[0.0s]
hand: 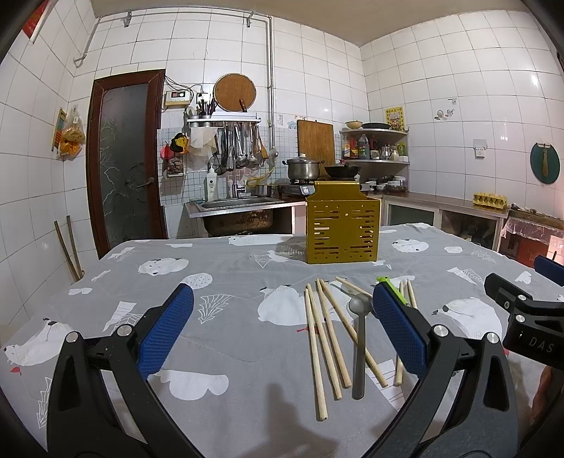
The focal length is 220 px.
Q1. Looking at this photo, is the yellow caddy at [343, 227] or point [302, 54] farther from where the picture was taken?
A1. point [302, 54]

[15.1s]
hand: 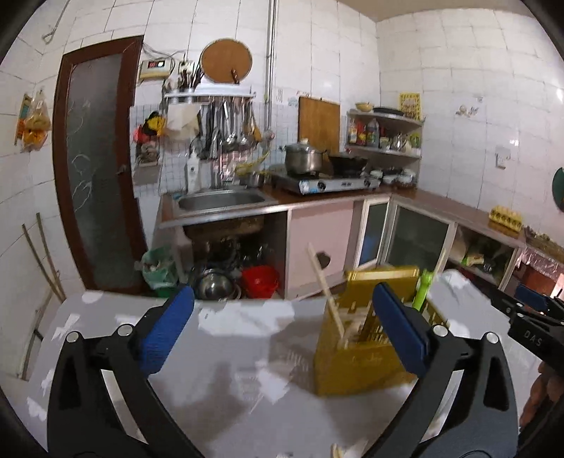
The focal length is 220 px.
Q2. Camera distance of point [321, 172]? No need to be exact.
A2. 153 cm

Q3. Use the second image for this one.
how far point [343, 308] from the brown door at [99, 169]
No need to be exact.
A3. 152 cm

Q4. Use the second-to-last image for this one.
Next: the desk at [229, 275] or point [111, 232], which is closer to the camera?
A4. the desk at [229, 275]

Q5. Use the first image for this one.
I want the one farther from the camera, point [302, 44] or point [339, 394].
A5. point [302, 44]

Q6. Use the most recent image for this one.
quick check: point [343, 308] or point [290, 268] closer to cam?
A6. point [343, 308]

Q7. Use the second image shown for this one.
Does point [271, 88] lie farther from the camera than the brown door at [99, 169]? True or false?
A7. true

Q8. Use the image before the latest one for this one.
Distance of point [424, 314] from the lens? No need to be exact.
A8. 23 cm

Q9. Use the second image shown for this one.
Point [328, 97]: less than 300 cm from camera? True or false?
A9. true

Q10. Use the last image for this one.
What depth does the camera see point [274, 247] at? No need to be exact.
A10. 127 cm

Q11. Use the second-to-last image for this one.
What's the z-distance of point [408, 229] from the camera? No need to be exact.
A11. 63 cm

